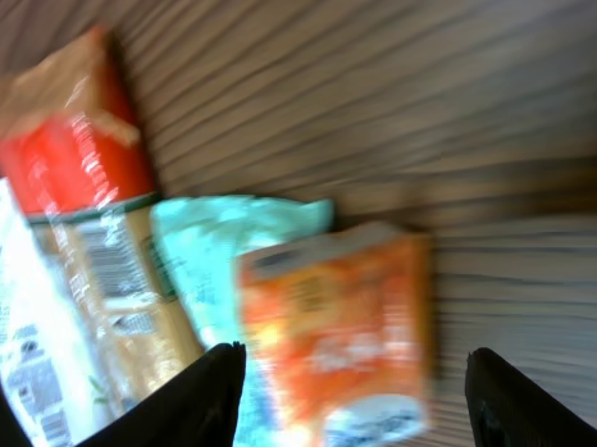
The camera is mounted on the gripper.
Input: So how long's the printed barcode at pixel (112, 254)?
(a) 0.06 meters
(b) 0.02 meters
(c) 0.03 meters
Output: c
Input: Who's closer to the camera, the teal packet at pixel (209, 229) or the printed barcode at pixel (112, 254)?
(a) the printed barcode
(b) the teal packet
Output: b
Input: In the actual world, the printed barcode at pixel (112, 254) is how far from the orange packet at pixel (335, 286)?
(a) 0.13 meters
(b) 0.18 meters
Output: a
